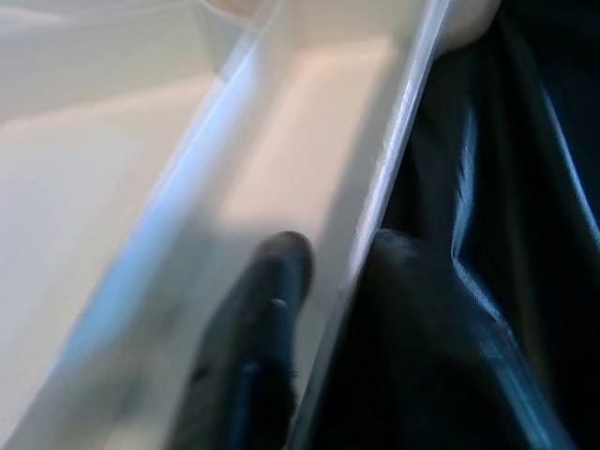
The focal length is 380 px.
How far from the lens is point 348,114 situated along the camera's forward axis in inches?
5.79

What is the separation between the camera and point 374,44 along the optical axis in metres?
0.156

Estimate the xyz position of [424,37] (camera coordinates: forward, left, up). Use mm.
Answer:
(138, -43, 69)

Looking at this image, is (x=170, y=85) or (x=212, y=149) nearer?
(x=212, y=149)

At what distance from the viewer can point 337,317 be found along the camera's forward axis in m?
0.082

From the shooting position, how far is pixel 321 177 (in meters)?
0.135

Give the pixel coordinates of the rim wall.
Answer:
(383, 188)

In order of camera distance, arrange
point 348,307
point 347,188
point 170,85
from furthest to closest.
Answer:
point 170,85 > point 347,188 > point 348,307

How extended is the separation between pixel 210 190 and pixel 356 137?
0.184ft

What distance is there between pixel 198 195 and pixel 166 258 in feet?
0.081

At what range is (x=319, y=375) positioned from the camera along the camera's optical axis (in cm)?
7.9

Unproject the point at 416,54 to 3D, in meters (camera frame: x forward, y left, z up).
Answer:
(0.140, -0.041, 0.063)

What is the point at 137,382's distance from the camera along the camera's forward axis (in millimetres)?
103

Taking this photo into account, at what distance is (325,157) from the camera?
139 millimetres

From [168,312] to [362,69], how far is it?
119 millimetres

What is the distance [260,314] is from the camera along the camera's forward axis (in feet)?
0.213

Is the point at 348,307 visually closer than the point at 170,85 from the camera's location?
Yes
